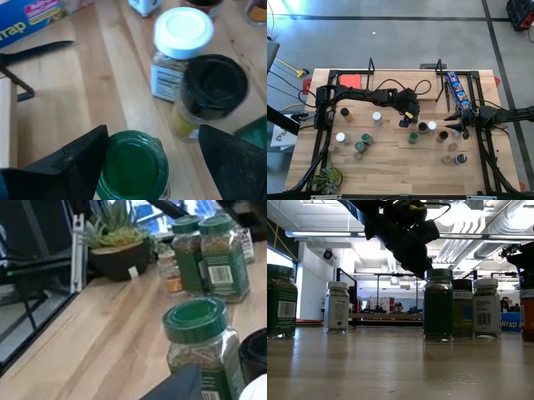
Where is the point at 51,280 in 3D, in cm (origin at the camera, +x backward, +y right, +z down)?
(-80.7, -14.4, -3.5)

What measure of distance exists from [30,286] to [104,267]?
0.165m

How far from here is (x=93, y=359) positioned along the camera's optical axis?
0.492 meters

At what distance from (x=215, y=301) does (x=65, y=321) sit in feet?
1.236

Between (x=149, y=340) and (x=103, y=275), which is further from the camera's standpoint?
(x=103, y=275)

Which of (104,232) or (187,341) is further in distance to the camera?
(104,232)

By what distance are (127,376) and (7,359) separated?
0.196 meters

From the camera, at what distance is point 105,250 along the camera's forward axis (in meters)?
0.699

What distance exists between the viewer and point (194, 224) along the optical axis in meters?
0.526

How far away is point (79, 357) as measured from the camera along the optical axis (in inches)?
20.05

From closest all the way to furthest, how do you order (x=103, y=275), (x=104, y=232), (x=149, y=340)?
1. (x=149, y=340)
2. (x=104, y=232)
3. (x=103, y=275)

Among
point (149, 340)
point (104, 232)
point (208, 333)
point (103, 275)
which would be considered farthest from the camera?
point (103, 275)

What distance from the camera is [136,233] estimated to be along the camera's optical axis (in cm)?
70.0

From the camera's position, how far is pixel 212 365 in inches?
10.40

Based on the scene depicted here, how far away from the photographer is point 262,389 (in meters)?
0.179

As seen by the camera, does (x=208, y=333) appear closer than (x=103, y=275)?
Yes

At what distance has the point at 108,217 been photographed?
0.724 meters

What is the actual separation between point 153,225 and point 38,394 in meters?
0.405

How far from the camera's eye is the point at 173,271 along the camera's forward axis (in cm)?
57.7

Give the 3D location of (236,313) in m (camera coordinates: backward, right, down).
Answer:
(-0.486, 0.126, 0.016)

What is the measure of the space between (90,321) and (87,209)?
0.255 meters

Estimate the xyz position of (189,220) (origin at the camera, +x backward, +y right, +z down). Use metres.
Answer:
(-0.535, 0.075, -0.105)

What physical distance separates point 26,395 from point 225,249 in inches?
10.84
